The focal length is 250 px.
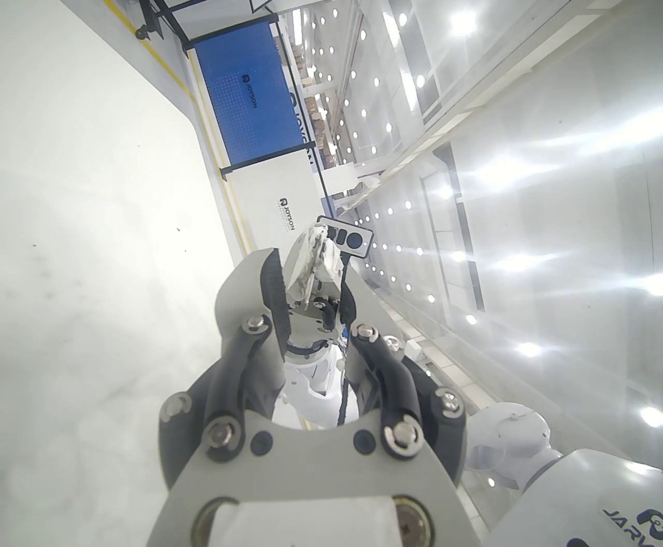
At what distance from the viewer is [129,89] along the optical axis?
360 mm

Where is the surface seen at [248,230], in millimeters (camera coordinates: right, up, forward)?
(-900, 532, 3059)

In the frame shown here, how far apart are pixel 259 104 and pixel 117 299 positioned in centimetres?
318.1

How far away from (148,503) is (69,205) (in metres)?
0.30

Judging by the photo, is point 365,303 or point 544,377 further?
point 544,377

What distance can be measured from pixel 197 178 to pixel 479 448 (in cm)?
79.6

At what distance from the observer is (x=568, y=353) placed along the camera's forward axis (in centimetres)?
307.4

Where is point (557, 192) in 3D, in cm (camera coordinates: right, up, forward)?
(277.7, 95.7, 274.4)

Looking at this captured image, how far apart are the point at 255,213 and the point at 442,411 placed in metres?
3.15

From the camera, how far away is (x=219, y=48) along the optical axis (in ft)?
8.52

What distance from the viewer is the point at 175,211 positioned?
43.1 centimetres

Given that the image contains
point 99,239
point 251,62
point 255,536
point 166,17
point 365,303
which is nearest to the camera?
point 255,536

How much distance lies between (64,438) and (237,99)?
338.4cm

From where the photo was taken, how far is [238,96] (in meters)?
2.71

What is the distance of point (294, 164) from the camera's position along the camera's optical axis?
2867mm

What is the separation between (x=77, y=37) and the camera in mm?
259

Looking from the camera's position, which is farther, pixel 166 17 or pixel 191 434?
pixel 166 17

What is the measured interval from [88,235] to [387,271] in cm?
776.0

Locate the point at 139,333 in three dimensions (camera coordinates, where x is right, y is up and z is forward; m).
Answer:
(-0.210, -0.069, 0.277)

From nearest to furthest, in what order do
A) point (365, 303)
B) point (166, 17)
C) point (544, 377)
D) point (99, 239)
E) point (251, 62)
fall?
point (365, 303), point (99, 239), point (166, 17), point (251, 62), point (544, 377)

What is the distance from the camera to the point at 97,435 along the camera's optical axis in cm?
19.4

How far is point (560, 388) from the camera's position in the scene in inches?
129.60

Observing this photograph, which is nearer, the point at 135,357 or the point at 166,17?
the point at 135,357
